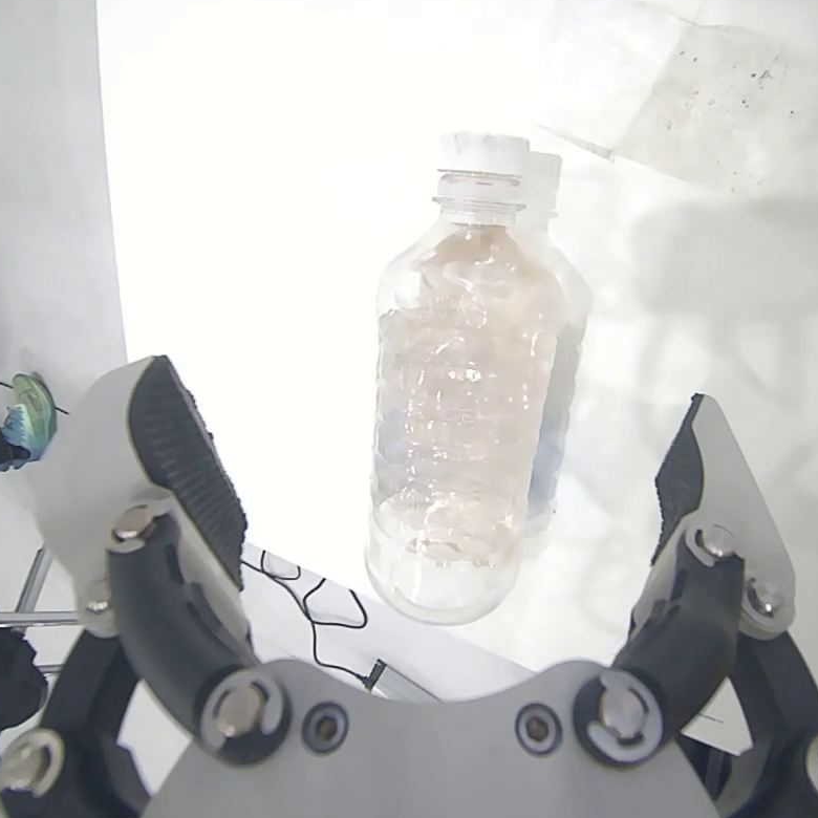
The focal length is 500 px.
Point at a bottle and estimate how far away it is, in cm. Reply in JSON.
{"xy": [471, 306], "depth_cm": 16.5}
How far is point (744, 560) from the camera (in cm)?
9.0
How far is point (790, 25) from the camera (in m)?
0.145
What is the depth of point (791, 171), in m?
0.156
